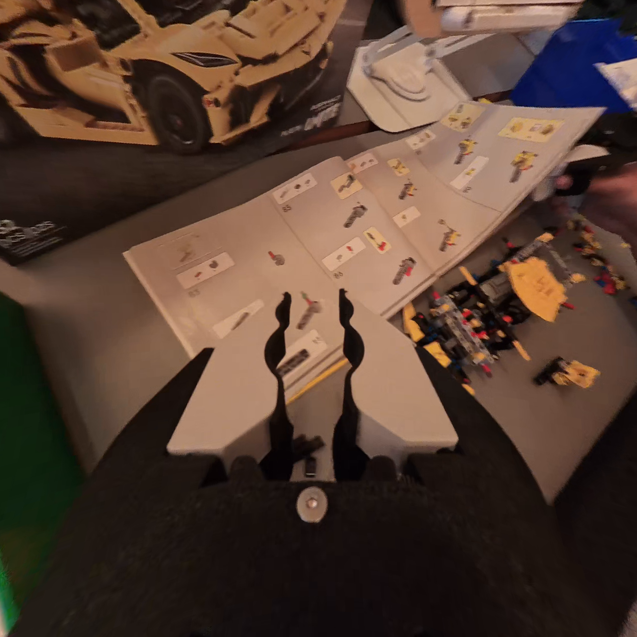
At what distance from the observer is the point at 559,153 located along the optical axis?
314 mm

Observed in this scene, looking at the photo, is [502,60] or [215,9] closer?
[215,9]

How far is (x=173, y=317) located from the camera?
24.2 cm

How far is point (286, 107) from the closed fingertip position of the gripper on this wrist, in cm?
24.7

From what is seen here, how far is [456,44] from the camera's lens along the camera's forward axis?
0.418 m

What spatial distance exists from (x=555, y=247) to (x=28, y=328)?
64.2 cm

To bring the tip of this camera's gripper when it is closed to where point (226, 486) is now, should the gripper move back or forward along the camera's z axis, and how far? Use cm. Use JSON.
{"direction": "back", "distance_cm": 10.1}

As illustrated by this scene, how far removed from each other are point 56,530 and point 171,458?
0.159 meters

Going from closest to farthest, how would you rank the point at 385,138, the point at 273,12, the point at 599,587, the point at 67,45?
the point at 67,45 < the point at 273,12 < the point at 599,587 < the point at 385,138

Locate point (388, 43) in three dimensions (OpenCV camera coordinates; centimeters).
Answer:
(9.4, -37.3, 36.2)

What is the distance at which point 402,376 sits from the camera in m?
0.082

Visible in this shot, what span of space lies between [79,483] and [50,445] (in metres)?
0.036

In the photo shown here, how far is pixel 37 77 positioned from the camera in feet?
0.488

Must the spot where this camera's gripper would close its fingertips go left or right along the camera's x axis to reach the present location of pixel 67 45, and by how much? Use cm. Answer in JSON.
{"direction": "left", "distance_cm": 13.8}

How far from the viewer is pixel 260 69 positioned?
23.2 centimetres

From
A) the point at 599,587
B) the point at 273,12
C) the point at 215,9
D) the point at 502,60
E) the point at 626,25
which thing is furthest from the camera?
the point at 626,25

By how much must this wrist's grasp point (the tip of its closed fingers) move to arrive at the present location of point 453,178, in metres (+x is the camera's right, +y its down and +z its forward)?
(0.197, -0.190, 0.239)

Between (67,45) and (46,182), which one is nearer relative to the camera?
(67,45)

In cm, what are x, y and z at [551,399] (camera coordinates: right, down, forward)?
(28.5, 9.9, 32.7)

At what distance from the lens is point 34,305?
218mm

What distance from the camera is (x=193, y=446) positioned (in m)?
0.063

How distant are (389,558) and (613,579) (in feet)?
1.317

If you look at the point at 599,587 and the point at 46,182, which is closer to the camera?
the point at 46,182

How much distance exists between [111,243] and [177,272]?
63 millimetres

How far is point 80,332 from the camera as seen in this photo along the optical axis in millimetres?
220

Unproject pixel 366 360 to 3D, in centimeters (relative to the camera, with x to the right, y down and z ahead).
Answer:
(1.6, 1.4, 8.9)

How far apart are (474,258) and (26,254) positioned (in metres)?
0.475
